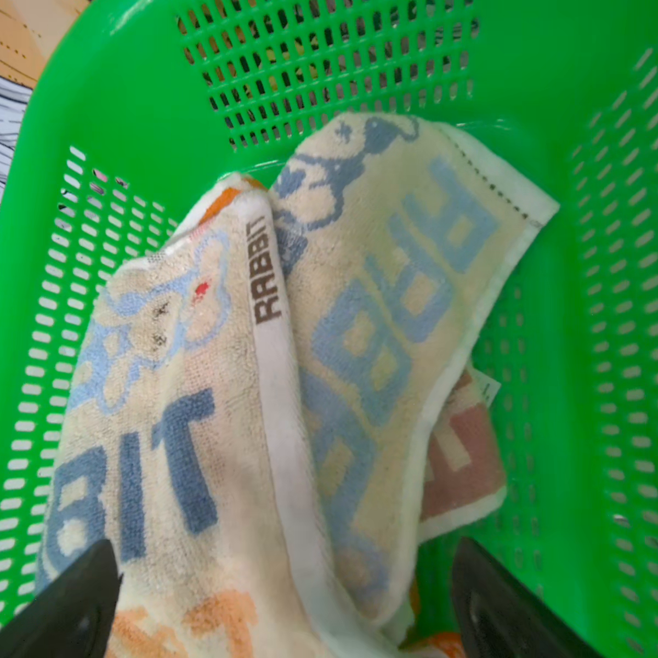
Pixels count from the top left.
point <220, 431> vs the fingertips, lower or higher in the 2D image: higher
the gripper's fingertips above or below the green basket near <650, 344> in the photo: below
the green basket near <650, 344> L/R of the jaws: right
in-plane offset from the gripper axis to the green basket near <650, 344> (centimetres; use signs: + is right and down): (12, -4)
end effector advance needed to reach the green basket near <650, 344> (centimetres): 4
